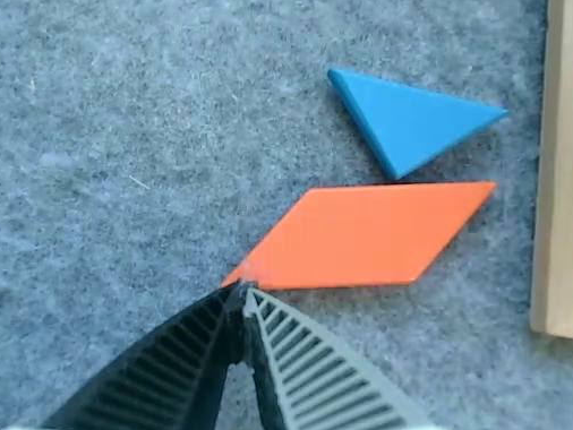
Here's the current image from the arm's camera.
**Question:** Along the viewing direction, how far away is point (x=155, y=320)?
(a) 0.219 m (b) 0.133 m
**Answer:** b

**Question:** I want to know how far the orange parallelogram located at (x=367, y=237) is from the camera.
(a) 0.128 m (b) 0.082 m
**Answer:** a

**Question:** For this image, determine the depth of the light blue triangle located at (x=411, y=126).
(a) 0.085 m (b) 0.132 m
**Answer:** b

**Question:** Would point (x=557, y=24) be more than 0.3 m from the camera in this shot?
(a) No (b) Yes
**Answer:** a

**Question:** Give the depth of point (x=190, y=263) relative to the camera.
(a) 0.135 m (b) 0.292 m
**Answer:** a

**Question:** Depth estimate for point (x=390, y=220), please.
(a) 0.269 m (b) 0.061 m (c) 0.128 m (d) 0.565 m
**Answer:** c

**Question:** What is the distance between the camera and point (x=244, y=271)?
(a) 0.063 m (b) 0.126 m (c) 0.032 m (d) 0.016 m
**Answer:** b

